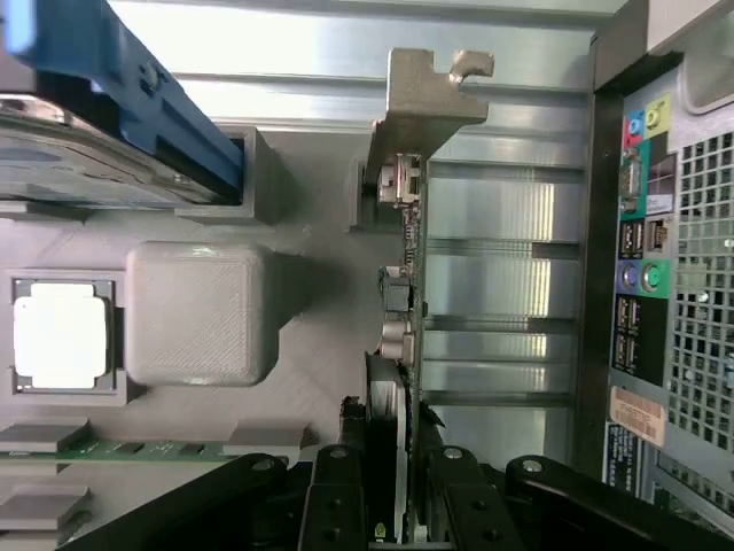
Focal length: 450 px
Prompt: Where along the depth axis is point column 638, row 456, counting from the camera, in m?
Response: About 0.225 m

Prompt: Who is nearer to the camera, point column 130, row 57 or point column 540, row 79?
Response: Point column 130, row 57

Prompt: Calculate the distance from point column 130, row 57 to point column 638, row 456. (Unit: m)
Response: About 0.265 m

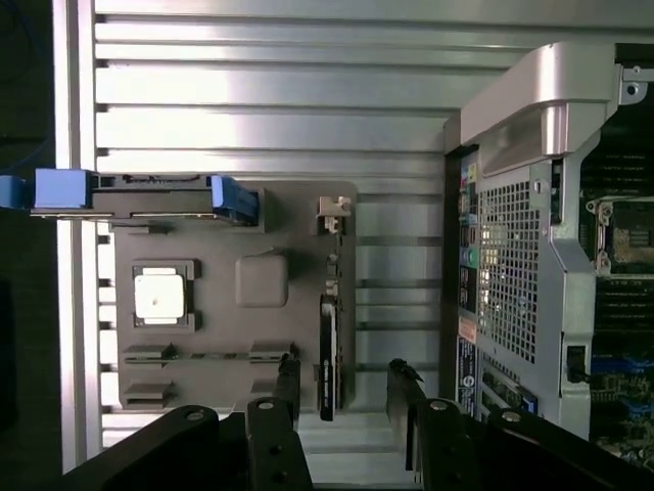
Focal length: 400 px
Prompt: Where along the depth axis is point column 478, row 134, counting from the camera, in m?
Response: About 0.288 m

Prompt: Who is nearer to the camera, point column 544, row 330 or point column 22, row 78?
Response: Point column 544, row 330

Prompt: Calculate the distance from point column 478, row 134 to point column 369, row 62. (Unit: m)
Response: About 0.139 m

